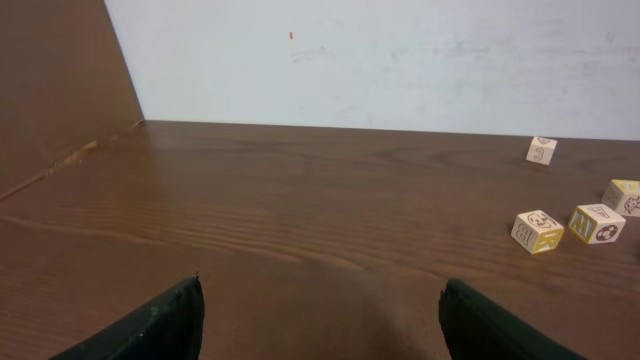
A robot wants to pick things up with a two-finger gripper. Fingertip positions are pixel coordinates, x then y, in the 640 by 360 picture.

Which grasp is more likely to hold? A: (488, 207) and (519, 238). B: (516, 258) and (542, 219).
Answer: B

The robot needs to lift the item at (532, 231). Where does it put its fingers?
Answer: [[503, 220], [556, 263]]

